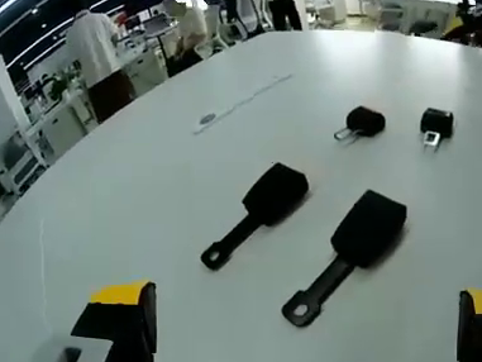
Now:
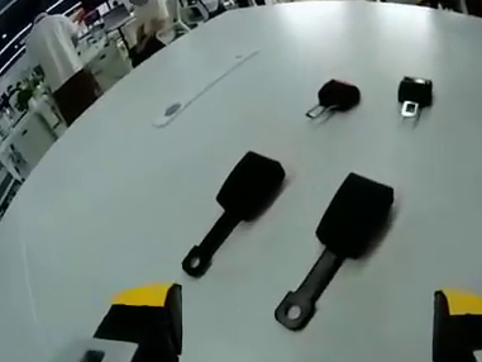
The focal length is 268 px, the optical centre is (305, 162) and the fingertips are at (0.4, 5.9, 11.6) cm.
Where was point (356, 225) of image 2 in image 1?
[369, 237]
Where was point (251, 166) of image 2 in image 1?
[277, 176]
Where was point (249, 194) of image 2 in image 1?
[273, 201]
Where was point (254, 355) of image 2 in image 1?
[258, 346]
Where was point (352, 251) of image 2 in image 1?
[362, 260]
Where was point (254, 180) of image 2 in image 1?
[279, 189]
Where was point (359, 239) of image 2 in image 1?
[370, 251]
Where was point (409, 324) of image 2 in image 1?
[417, 328]
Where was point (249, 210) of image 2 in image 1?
[271, 216]
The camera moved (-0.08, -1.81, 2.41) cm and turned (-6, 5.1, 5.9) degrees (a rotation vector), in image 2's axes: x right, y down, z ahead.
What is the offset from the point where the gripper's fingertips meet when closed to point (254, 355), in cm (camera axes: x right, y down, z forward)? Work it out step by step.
In image 1: (258, 346)
Lens distortion: too large to triangulate
Depth by eye ~ 18.7 cm
Right of the camera ~ -4.4 cm
Down from the camera ~ 16.8 cm
From the fingertips = (right, down, depth) - fingertips = (-4.4, 16.8, 18.7) - (0.4, 5.9, 11.6) = (-4.8, 10.9, 7.1) cm
Between the fingers? no
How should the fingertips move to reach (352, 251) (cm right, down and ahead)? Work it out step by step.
In image 1: (362, 260)
Lens distortion: small
With the camera's turn undone = (362, 260) rotated by (6, -5.1, -5.9) degrees = (344, 223)
Disparity in y = 223 - 251 = -28 px
Pixels from centre = 223 - 162 = 61 px
Depth = (focal length * move down - pixels from centre * move ahead) / disparity = (268 * (-1.81) - 61 * 2.41) / (-28) = (-485.08 - 147.01) / (-28) = -632.09 / (-28) = 22.6 cm
Right of the camera ~ 4.1 cm
Down from the camera ~ 7.9 cm
From the fingertips = (right, down, depth) - fingertips = (4.1, 7.9, 22.6) - (0.4, 5.9, 11.6) = (3.7, 2.0, 11.0) cm
Between the fingers? no
